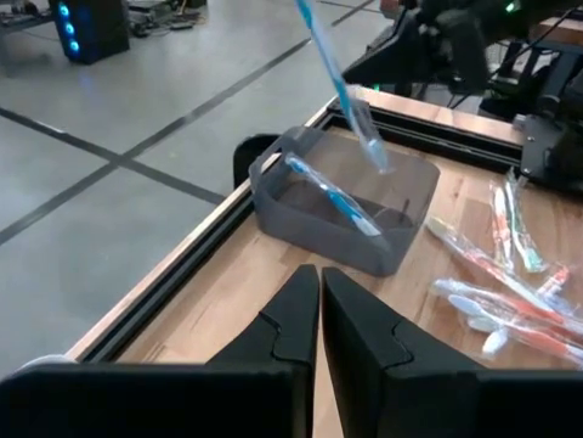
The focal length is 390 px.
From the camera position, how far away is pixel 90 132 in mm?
2344

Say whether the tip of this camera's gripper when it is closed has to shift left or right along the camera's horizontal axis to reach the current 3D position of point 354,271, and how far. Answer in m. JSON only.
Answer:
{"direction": "right", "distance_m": 0.062}

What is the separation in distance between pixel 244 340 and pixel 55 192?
2.154 metres

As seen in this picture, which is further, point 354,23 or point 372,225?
point 354,23

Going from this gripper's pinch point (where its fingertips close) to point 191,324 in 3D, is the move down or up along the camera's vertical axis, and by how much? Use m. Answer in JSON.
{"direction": "down", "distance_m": 0.082}

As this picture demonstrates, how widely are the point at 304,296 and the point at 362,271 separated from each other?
1.215 ft

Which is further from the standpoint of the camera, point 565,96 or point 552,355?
point 565,96

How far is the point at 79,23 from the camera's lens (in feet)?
9.443

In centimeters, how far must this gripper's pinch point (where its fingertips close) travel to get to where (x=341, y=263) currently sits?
34.7

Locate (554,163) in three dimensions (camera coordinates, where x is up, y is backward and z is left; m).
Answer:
(0.081, -0.580, -0.385)

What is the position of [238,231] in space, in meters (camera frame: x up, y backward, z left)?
(-0.016, -0.480, 0.065)

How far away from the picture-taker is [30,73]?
290.3cm

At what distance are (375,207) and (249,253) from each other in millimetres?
186

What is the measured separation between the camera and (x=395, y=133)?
66.0 cm

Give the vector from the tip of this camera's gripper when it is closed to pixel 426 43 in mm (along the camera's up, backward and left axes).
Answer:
(162, -209, -101)

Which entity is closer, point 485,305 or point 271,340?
point 271,340

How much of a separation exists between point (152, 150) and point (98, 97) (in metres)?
0.839

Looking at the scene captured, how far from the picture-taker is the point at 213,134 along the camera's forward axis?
2.402m

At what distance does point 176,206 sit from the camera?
1.861 m

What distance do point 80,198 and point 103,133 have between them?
0.645 metres

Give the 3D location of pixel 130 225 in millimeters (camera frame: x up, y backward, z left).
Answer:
(-30, -1741, 719)

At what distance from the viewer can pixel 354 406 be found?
0.076 m

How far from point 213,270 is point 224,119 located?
2254 mm

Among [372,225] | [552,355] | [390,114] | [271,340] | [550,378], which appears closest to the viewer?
[550,378]

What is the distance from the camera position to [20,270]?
1.512 metres

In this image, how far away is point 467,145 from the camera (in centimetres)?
65.5

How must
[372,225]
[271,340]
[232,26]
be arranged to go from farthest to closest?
[232,26], [372,225], [271,340]
